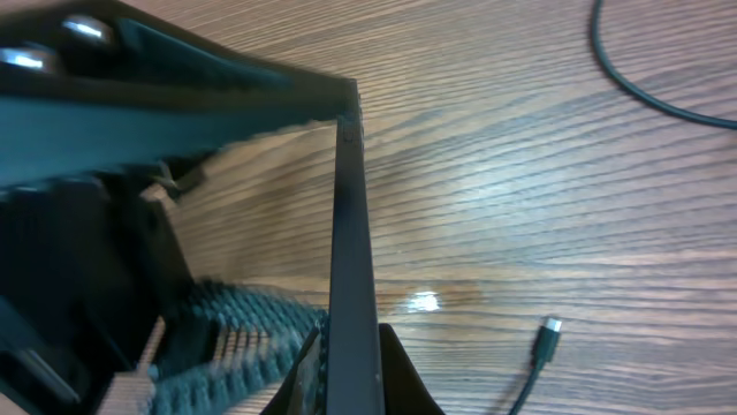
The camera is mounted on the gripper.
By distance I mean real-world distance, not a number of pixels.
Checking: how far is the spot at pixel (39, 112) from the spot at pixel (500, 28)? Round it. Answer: 30 centimeters
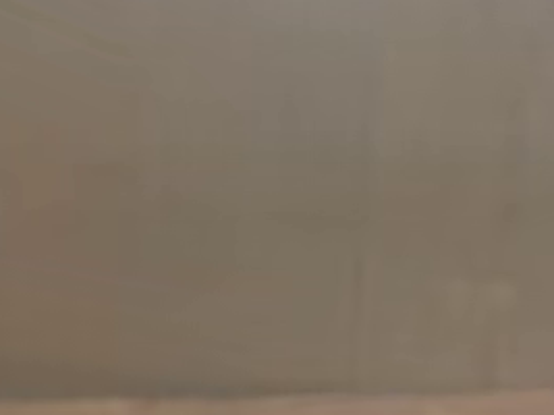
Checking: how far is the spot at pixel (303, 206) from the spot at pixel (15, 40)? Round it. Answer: 30 centimeters
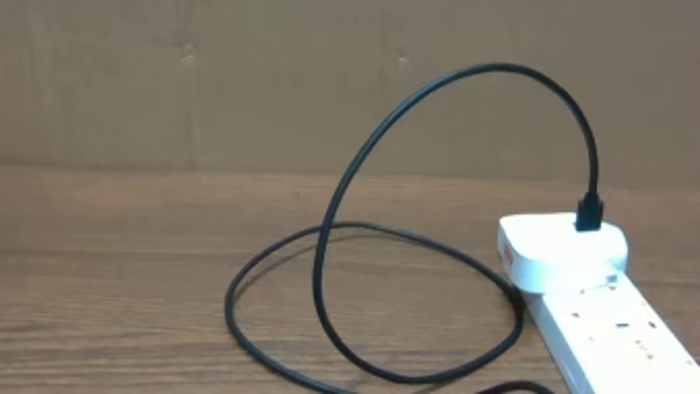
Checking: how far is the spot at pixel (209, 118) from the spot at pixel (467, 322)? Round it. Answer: 32 centimeters
